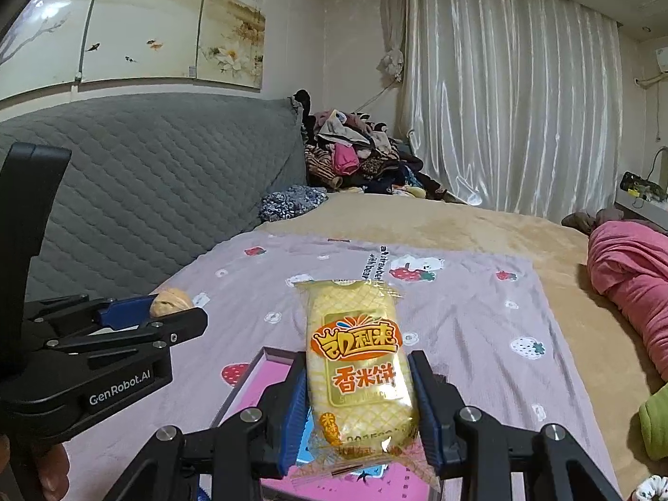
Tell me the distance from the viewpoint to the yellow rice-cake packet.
~10.1 cm
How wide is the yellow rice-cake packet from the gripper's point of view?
~3.7 cm
